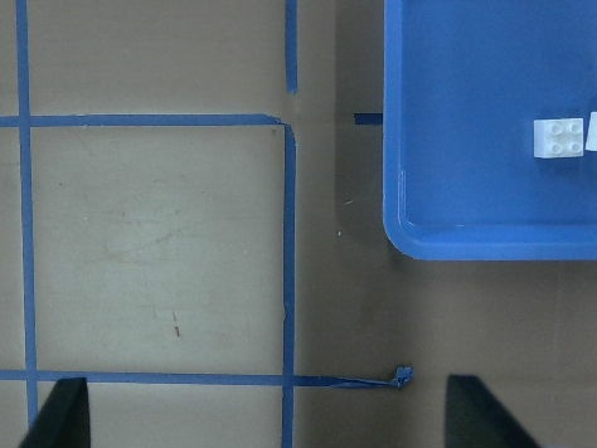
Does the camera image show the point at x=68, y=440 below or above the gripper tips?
Below
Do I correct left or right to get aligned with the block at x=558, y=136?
Right
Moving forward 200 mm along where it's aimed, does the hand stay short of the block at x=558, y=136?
Yes
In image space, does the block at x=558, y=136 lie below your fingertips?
No
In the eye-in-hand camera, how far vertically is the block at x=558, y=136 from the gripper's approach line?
Up 51 mm
